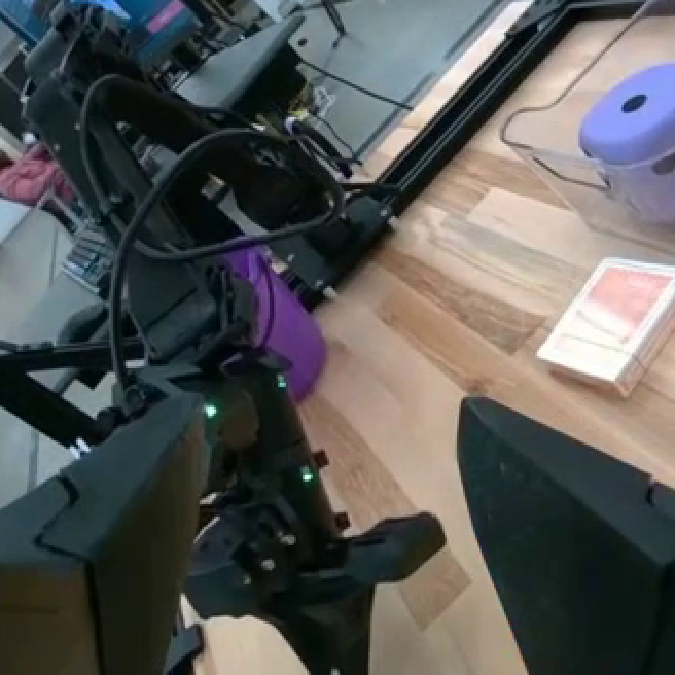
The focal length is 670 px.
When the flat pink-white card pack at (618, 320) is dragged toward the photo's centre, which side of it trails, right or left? right
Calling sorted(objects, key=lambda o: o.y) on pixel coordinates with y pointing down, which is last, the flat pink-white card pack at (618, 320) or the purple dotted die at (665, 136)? the flat pink-white card pack
